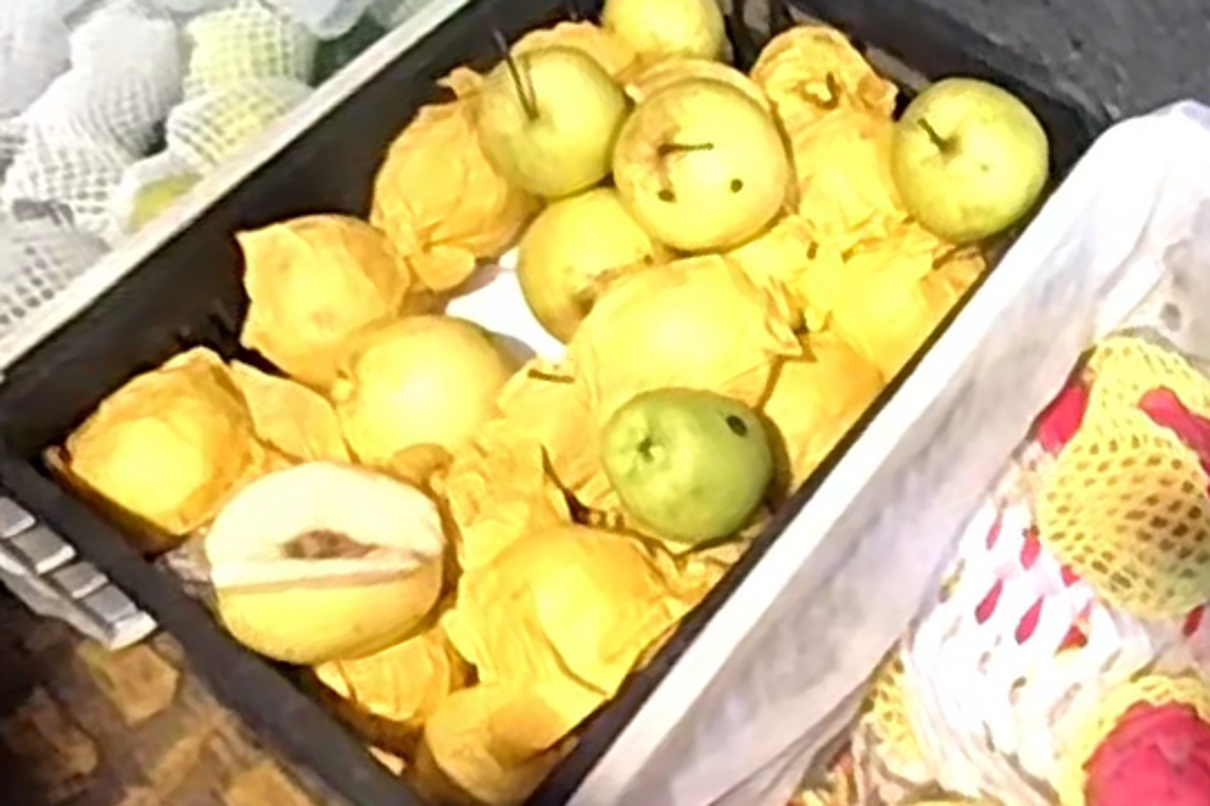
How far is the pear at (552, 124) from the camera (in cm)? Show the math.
Endpoints: (551, 44), (551, 202)
True size: about 8.0 cm
Size in pixels = 202 - 44 = 158 px
Focal length: about 1400 px
Depth = focal length * true size / size in pixels = 1400 * 8.0 / 158 = 70.9 cm
